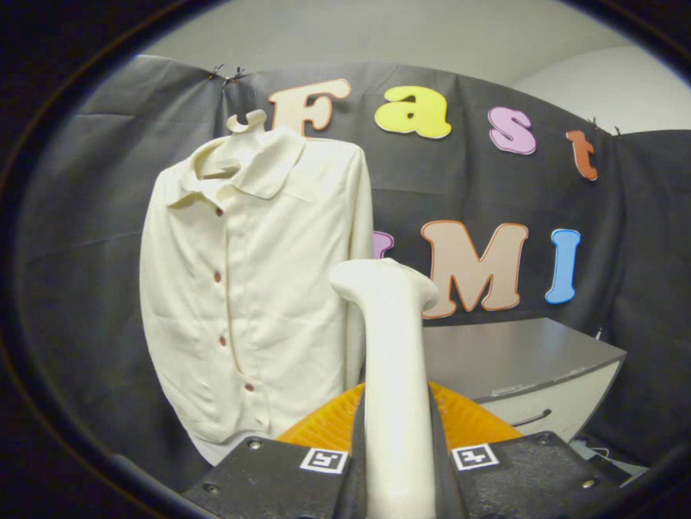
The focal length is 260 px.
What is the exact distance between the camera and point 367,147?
0.643m

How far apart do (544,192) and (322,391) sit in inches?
34.17

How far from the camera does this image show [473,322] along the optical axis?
67.7 cm

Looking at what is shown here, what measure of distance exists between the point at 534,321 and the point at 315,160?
669 mm

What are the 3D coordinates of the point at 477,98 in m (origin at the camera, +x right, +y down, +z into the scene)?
(0.386, -0.636, 0.602)

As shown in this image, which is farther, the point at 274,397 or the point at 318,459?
the point at 274,397

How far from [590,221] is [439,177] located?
63.1 centimetres

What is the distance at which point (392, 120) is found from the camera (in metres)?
0.633

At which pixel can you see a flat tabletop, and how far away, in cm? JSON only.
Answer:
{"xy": [512, 353], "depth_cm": 36.9}

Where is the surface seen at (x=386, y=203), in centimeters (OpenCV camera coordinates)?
(10.1, -16.9, 65.0)

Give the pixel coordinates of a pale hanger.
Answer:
(252,125)

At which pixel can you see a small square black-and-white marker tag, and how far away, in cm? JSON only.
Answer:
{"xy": [324, 459], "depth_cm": 5.8}

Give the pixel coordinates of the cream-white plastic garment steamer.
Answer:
(392, 377)

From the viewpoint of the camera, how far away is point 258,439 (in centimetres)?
6.7

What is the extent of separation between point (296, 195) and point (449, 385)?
1.212 feet

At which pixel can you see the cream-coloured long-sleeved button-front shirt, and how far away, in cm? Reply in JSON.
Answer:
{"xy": [239, 298], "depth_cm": 32.8}

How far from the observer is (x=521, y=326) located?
502 mm

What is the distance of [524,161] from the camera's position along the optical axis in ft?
2.004

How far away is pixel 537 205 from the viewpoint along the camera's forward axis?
0.620 metres

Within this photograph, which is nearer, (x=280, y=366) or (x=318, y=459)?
(x=318, y=459)

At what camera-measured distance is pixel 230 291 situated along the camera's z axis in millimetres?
330
